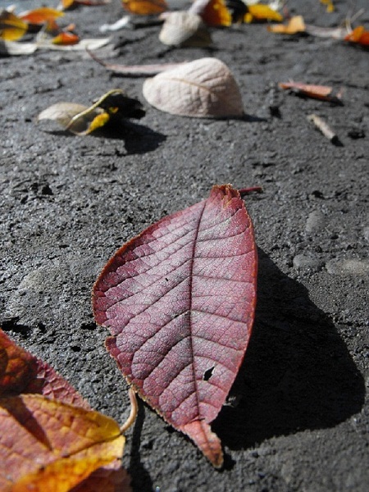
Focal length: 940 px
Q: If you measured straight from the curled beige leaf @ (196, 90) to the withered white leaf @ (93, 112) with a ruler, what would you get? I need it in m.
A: 0.046
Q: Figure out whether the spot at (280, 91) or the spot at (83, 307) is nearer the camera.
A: spot at (83, 307)
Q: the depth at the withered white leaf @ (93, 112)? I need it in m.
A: 0.406
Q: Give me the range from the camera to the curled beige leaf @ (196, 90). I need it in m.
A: 0.410
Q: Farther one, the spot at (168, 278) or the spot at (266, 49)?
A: spot at (266, 49)
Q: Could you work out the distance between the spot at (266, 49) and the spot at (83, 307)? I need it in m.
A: 0.265
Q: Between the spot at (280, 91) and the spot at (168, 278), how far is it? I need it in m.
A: 0.186
